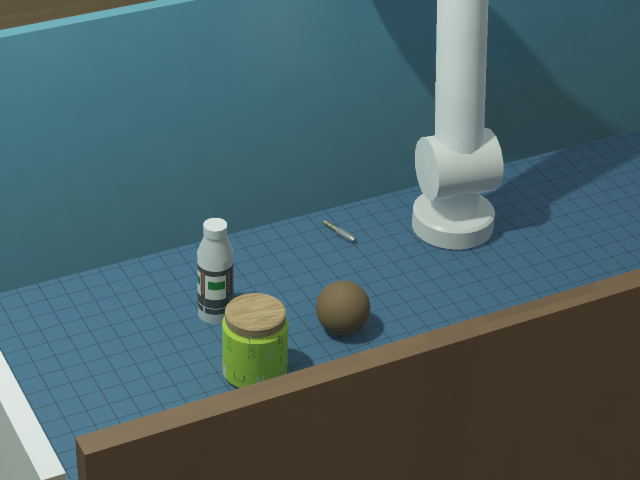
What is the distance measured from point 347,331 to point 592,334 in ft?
2.53

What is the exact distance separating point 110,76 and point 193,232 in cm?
31.9

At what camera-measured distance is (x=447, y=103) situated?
2.13m

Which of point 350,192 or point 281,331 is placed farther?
point 350,192

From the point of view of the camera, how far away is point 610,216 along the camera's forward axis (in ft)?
7.54

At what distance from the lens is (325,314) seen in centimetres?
201.6

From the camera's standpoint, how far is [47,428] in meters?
1.89

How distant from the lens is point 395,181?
253.5 cm

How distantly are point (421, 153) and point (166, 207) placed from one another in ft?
1.33

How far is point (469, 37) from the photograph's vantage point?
2.08m

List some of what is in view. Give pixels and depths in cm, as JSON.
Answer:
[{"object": "ball", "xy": [343, 307], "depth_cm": 200.6}, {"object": "jar", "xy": [254, 339], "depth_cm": 190.7}]

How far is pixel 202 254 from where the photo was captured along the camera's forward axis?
2009 millimetres

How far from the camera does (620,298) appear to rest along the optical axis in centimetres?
126.7

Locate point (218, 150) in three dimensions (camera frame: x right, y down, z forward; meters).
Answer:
(-0.149, -0.132, 2.337)

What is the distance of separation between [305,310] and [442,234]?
0.787 ft

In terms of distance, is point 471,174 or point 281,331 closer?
point 281,331

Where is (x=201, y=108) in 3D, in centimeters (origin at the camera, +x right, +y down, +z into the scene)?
(-17.0, -18.9, 228.2)

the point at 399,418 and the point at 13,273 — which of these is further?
the point at 13,273
